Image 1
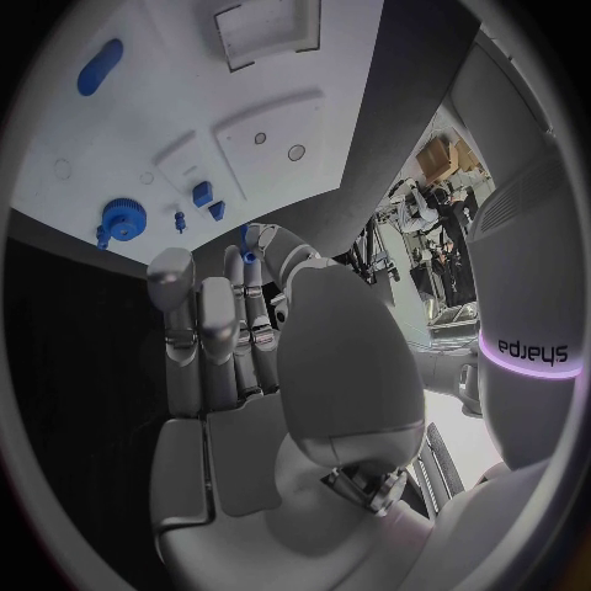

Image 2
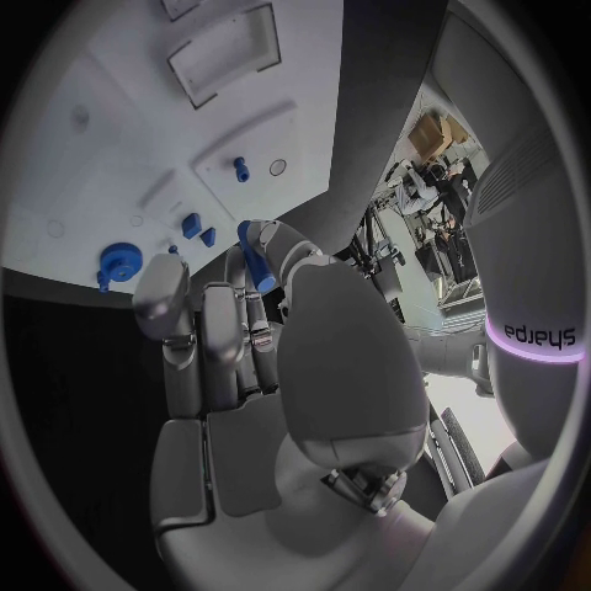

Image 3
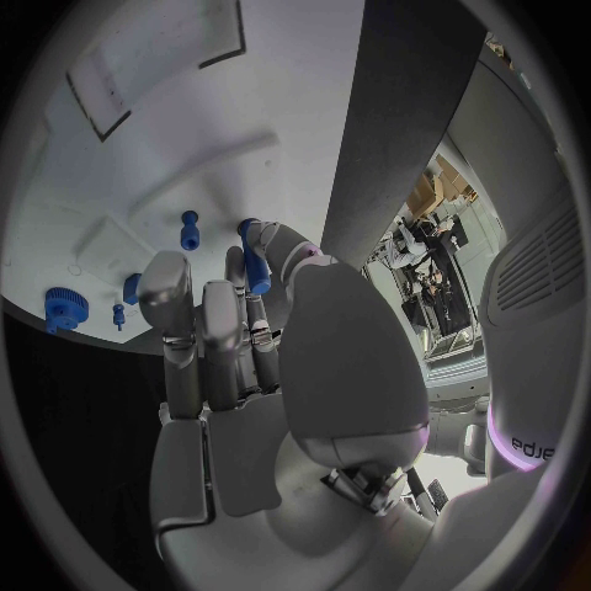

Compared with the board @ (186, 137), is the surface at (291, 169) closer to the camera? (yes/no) no
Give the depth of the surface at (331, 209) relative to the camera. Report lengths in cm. That's 17.5 centimetres.
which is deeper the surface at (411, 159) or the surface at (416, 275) The surface at (416, 275), I'd say.
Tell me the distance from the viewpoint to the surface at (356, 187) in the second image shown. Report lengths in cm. It's 31.0 centimetres away.
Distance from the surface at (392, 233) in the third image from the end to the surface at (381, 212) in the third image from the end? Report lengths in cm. 64.5 centimetres or so.
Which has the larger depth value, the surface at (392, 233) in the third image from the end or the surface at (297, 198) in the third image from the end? Looks like the surface at (392, 233) in the third image from the end.
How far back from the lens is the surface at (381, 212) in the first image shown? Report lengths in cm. Roughly 239.3 centimetres.
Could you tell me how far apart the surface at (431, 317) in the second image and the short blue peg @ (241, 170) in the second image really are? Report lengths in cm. 367.5 centimetres
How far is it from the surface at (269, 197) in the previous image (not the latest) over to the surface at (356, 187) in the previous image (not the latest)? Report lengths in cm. Roughly 20.6 centimetres.
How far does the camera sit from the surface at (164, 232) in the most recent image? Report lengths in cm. 9.9 centimetres, roughly.
